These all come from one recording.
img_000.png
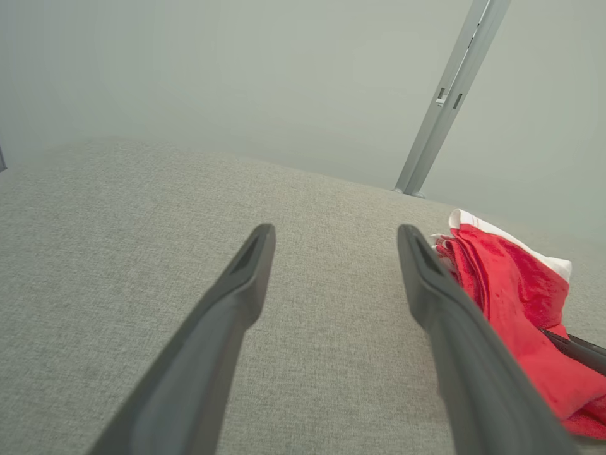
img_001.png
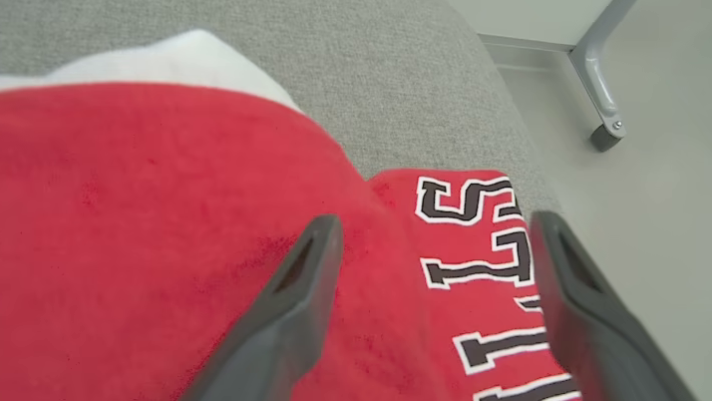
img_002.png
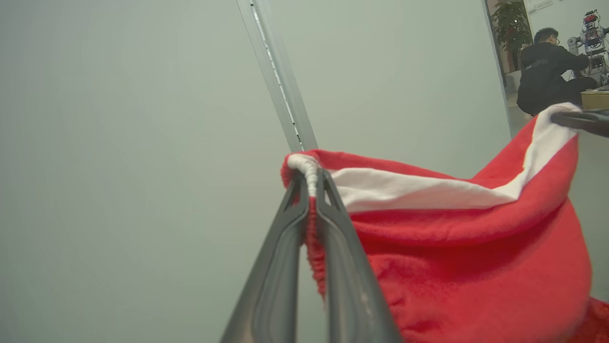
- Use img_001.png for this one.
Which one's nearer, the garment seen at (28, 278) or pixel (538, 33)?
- the garment seen at (28, 278)
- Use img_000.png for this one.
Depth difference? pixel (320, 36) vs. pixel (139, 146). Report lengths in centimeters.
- 18.2 cm
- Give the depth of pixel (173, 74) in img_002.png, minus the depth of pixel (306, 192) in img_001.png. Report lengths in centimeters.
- 33.0 cm
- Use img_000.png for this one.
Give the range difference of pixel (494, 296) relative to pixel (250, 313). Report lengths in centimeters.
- 11.8 cm
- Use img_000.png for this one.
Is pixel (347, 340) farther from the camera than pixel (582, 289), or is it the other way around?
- pixel (582, 289)
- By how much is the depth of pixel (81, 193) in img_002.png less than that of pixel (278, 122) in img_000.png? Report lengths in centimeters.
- 30.4 cm
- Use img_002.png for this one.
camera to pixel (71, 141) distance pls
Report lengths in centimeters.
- 40.2 cm
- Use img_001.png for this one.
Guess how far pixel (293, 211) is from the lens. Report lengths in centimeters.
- 12.5 cm
